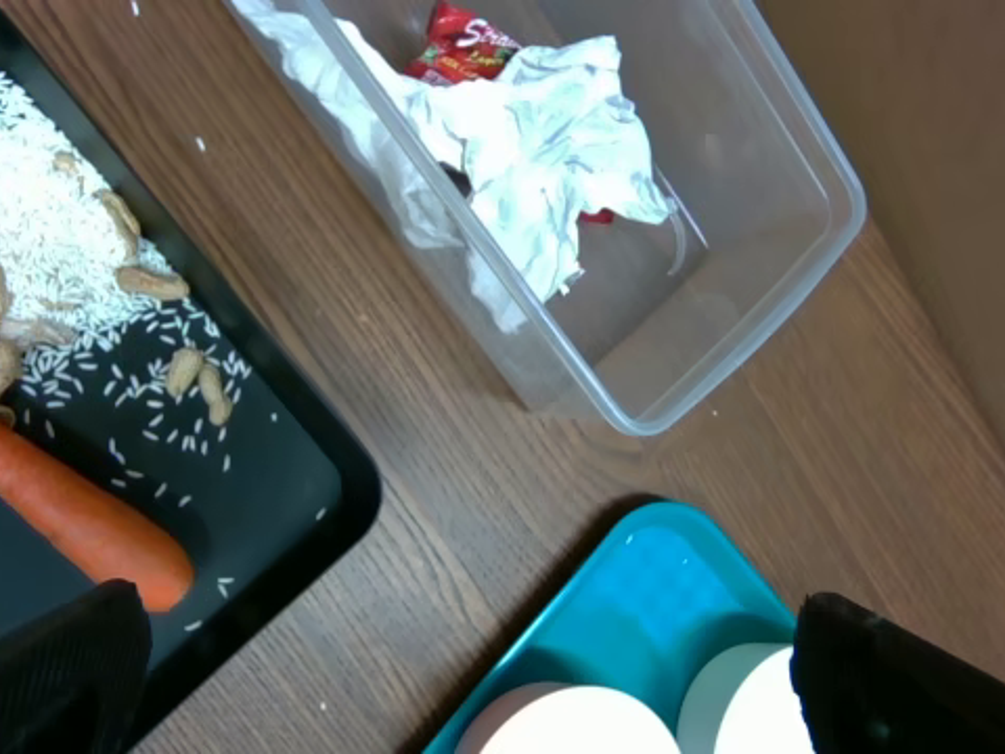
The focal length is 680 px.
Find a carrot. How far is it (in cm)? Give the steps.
Pixel: (105, 537)
Opposite edges: (18, 512), (53, 460)
Size in the image = sqrt((53 - 18)**2 + (512 - 460)**2) = 63 px
Physical size ~ 2.3 cm
Depth = focal length * physical size / size in the image = 680 * 2.3 / 63 = 24.8 cm
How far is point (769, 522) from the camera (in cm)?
42.0
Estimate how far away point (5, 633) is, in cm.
27.1
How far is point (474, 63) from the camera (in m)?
0.321
